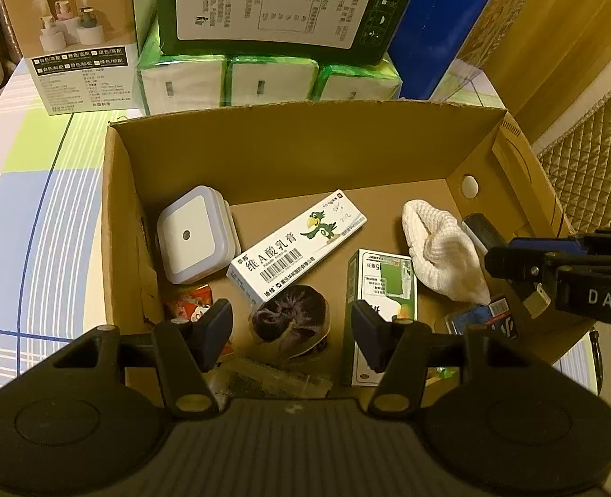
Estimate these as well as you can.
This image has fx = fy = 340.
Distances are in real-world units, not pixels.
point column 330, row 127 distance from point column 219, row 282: 154 mm
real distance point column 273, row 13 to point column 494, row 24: 296 mm
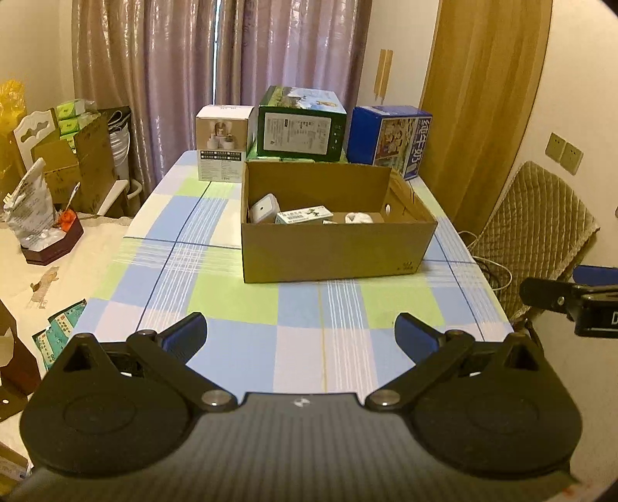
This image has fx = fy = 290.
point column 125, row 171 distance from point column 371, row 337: 1693 mm
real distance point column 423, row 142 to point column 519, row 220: 480 mm
